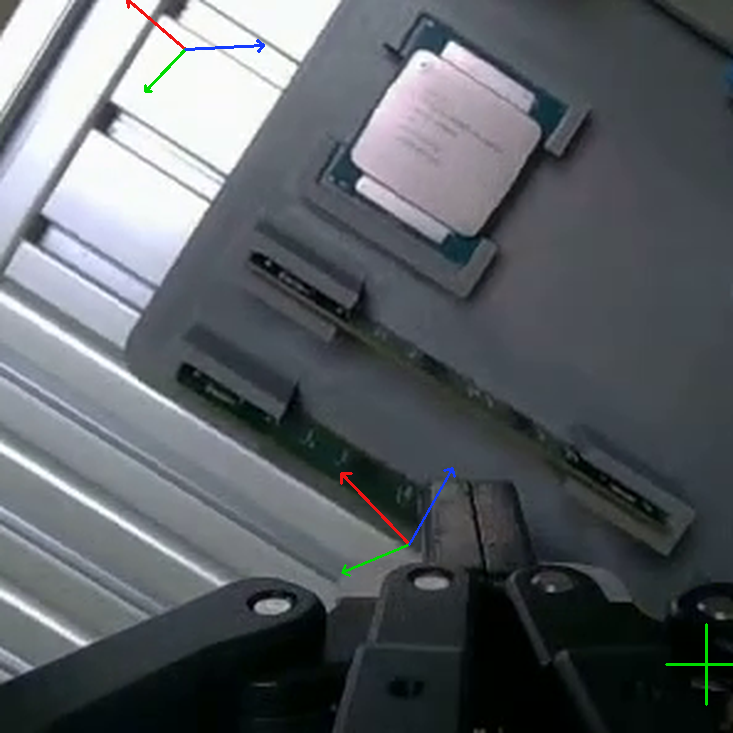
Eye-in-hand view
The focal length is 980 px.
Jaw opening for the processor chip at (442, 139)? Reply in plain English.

About 4.2 cm.

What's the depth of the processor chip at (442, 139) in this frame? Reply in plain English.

It's 26.6 cm away.

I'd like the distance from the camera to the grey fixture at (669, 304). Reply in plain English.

Estimated at 28.2 cm.

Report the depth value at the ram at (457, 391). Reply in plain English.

The depth is 27.2 cm.

